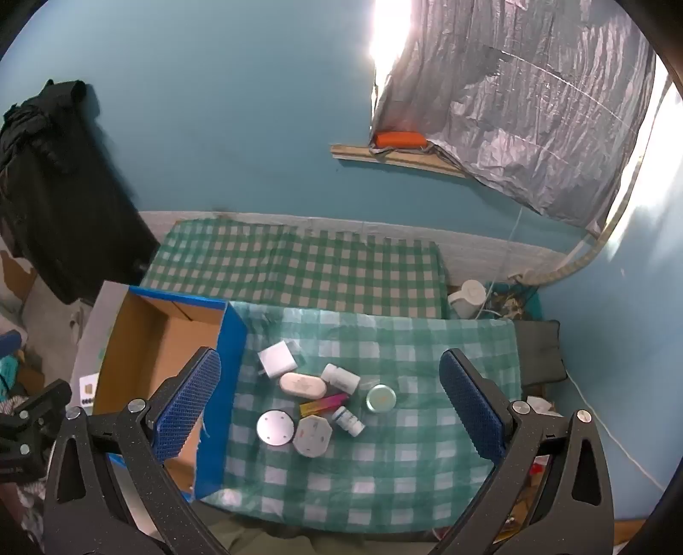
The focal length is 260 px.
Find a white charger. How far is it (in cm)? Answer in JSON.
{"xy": [278, 359], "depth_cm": 40.7}
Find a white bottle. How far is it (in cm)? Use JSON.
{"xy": [340, 378], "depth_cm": 38.8}
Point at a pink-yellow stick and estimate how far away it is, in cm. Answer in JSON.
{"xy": [323, 404], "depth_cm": 38.2}
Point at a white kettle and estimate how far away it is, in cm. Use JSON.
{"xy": [468, 299], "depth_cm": 98.1}
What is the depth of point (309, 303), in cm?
86.1
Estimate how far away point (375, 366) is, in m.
0.425
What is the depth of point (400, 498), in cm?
29.8
